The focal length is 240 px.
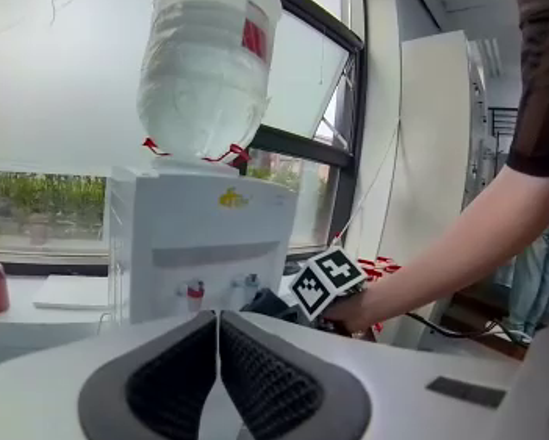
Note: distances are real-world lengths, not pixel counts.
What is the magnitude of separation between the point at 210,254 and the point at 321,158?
1.182m

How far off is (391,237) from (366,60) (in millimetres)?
1186

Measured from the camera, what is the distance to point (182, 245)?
0.312m

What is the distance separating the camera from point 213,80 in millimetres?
333

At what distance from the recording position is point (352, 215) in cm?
162.4

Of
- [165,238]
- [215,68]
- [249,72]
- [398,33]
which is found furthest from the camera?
[398,33]

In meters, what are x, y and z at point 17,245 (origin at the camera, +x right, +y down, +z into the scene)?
(-0.975, 0.130, 0.585)

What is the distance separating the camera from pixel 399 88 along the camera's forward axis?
132.3cm

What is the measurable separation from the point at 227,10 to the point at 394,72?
57.03 inches

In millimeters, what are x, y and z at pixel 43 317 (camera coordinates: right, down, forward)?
(-622, 300, 445)

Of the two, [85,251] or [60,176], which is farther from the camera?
[85,251]

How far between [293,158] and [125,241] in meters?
1.212

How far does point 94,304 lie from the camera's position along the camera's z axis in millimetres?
575

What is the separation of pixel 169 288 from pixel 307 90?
1309 mm

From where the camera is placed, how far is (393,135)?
54.41 inches

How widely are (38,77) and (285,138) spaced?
44.37 inches

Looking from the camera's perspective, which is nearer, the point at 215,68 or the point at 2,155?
the point at 215,68

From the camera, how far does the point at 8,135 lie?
1.524 ft

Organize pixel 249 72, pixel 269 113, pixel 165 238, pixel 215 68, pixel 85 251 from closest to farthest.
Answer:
pixel 165 238 → pixel 215 68 → pixel 249 72 → pixel 85 251 → pixel 269 113

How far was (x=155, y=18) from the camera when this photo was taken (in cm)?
31.0

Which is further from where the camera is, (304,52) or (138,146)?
(304,52)

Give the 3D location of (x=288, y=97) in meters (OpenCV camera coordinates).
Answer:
(0.097, -0.647, 1.188)

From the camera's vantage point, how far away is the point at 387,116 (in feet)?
4.622
